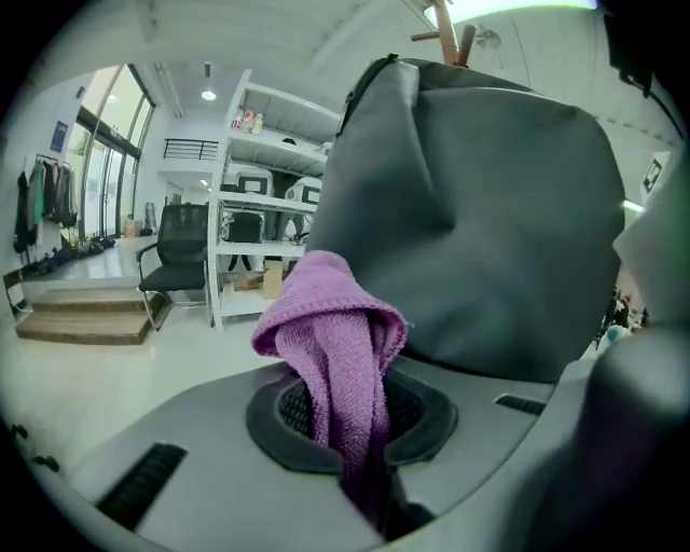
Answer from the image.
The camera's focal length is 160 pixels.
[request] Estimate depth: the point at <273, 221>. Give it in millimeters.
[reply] Maybe 1620 mm.
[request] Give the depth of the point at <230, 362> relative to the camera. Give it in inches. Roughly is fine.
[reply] Somewhere near 33 in.
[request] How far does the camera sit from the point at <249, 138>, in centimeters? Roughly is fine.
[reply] 79 cm from the camera.
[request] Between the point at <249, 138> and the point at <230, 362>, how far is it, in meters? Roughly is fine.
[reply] Best guess: 1.47 m.
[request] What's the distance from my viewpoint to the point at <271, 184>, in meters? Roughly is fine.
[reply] It's about 1.14 m away.
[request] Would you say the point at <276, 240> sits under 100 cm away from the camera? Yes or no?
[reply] No.
